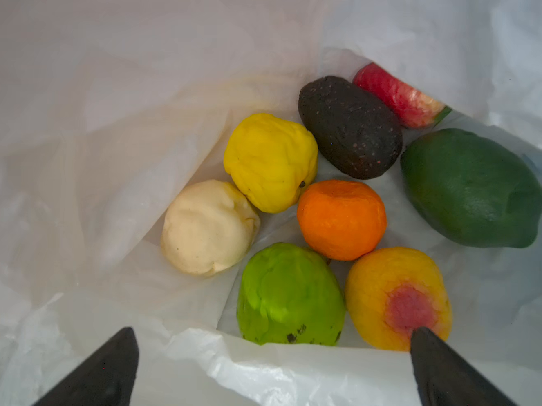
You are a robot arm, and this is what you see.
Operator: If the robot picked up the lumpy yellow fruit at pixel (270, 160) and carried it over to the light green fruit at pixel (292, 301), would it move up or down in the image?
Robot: down
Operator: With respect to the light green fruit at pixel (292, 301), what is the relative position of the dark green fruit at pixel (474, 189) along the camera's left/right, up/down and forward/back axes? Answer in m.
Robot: 0.112 meters right, 0.065 meters up, 0.002 meters back
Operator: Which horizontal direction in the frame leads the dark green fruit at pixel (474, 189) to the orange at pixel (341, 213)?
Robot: left
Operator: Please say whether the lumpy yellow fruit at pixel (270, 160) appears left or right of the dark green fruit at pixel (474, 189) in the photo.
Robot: left
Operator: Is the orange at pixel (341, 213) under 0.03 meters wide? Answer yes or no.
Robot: no
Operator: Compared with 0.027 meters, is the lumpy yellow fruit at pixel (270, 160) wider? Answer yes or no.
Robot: yes
